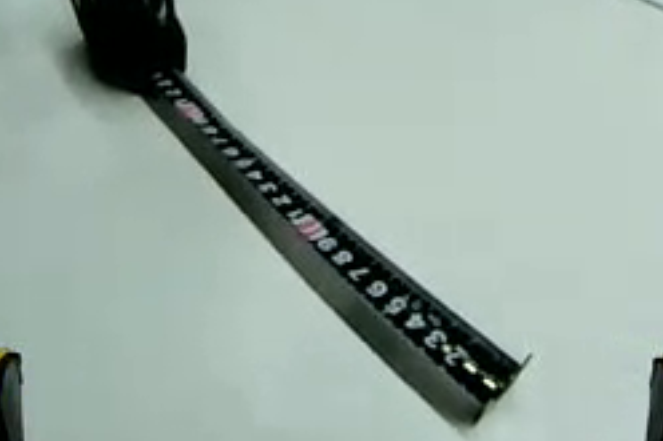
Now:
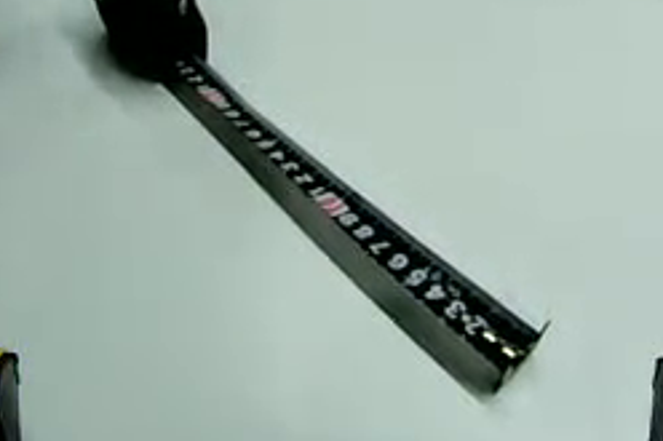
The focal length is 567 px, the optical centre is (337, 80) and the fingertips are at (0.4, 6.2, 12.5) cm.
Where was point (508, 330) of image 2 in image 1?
[489, 361]
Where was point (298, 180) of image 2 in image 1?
[275, 201]
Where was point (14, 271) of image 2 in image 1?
out of view
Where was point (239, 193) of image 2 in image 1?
[216, 211]
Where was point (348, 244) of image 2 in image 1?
[327, 270]
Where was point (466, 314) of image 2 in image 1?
[446, 344]
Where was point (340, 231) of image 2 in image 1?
[319, 256]
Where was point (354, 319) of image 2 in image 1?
[332, 341]
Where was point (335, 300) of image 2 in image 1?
[313, 321]
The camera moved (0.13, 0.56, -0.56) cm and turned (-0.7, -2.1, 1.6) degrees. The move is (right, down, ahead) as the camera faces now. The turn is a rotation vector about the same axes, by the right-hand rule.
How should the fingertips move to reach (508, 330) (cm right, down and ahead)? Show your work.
Same point in image 1: (489, 361)
Lens distortion: too large to triangulate
Depth: about 17.8 cm
Right of the camera: about 6.0 cm
Down from the camera: about 8.7 cm
Offset = (right, down, depth) - fingertips = (6.0, 8.7, 17.8) - (0.4, 6.2, 12.5) = (5.6, 2.5, 5.3) cm
Would the fingertips close on that exact spot? no
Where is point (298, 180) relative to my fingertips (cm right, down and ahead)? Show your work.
Same point in image 1: (275, 201)
Lens distortion: too large to triangulate
Depth: about 24.2 cm
Right of the camera = (x - centre x) * depth / focal length = (298 - 337) * 24.2 / 567 = -1.7 cm
Down from the camera = (y - centre y) * depth / focal length = (180 - 80) * 24.2 / 567 = 4.3 cm
Offset = (right, down, depth) - fingertips = (-1.7, 4.3, 24.2) - (0.4, 6.2, 12.5) = (-2.1, -1.9, 11.7) cm
Would the fingertips close on that exact spot? no
